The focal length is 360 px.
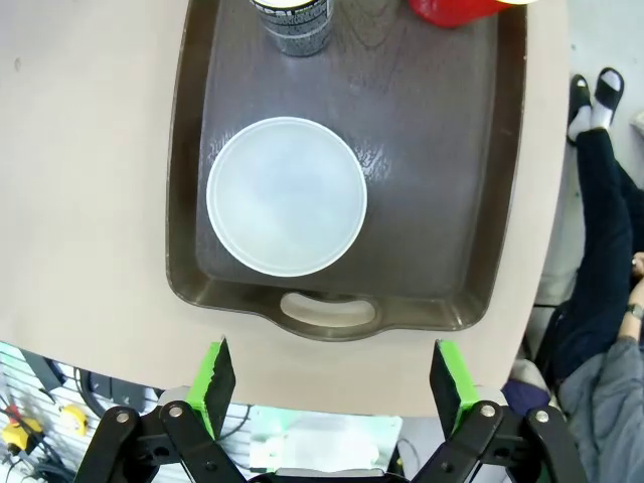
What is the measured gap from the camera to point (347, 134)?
0.29 metres

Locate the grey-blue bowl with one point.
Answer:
(287, 194)

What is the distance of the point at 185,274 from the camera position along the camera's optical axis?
31.0 centimetres

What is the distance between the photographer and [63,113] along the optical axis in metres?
0.28

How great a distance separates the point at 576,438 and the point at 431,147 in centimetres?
92.3

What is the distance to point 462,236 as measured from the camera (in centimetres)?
31.2

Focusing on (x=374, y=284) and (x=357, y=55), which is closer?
(x=357, y=55)

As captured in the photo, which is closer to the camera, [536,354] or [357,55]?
[357,55]

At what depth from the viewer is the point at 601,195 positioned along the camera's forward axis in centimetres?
86.8

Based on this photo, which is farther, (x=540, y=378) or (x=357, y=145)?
(x=540, y=378)

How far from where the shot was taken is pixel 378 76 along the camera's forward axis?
0.903ft

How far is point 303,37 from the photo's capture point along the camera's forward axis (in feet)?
0.71

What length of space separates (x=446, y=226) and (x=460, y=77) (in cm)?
13.2

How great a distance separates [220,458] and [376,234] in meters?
0.25

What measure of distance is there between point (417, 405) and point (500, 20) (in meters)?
0.40

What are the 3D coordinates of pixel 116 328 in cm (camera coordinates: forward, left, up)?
(34.2, 22.2, -8.5)

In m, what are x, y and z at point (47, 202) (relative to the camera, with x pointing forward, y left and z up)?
(0.306, 0.291, 0.049)

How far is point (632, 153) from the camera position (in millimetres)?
1044
